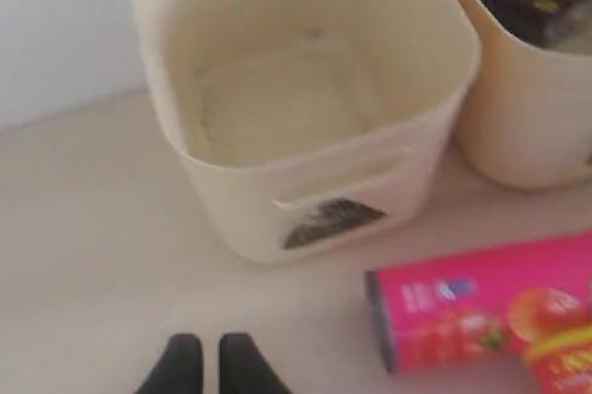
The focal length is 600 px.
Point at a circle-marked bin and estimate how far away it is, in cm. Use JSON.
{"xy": [306, 94], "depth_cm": 53.6}
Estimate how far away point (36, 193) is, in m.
0.55
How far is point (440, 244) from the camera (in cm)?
43.8
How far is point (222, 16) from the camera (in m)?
0.52
